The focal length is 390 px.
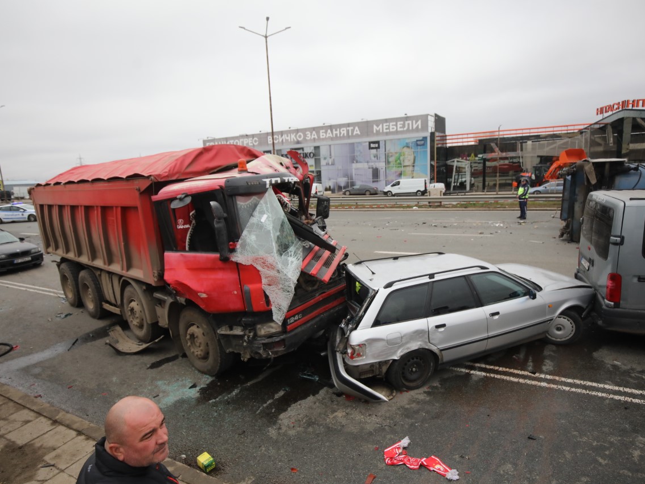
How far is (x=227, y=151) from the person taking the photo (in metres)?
6.52

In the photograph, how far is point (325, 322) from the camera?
5.36 metres

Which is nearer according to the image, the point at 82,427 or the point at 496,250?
the point at 82,427

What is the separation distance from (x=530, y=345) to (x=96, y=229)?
7664 millimetres

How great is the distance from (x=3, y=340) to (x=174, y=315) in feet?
14.9

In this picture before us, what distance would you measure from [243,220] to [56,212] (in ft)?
21.3

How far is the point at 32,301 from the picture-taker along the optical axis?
1018cm

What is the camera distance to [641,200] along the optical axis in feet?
16.3

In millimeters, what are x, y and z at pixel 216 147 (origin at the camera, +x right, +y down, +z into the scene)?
(-1725, -1536, 6359)

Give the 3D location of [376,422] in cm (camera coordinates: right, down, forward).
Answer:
(60, 201, 434)

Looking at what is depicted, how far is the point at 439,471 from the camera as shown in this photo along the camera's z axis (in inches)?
141

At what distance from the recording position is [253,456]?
13.1ft

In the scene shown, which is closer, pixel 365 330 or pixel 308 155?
pixel 365 330

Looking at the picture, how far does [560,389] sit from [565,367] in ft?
1.90

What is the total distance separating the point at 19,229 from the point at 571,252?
30.3 metres

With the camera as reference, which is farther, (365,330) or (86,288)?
(86,288)

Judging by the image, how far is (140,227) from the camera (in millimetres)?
5989

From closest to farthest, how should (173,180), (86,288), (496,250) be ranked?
(173,180) < (86,288) < (496,250)

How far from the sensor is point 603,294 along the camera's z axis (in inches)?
208

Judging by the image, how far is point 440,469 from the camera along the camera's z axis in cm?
360

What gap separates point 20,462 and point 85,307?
5628 millimetres

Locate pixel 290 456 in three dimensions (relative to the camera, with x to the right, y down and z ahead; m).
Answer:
(-0.32, 2.17, 3.94)

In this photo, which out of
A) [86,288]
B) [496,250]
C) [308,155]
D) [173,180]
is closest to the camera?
[173,180]
